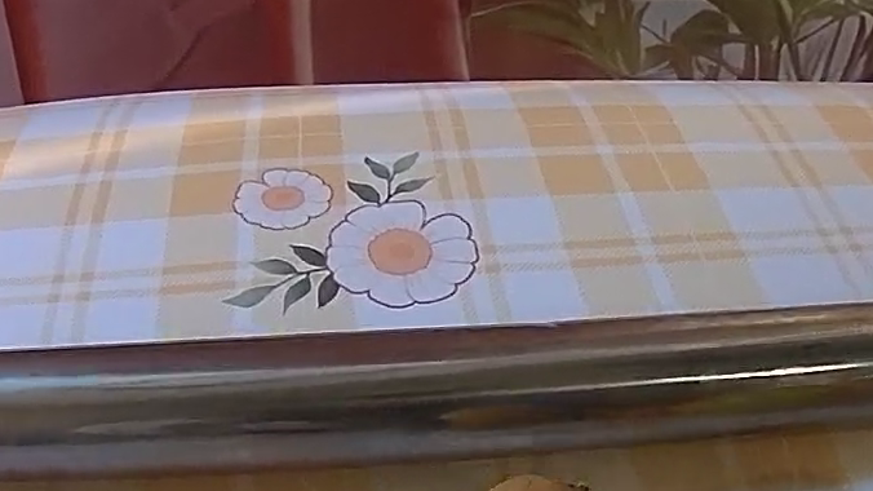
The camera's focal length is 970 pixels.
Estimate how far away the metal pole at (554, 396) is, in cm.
19.6
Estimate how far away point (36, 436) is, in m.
0.18
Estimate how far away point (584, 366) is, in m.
0.19
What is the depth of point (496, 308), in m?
0.24
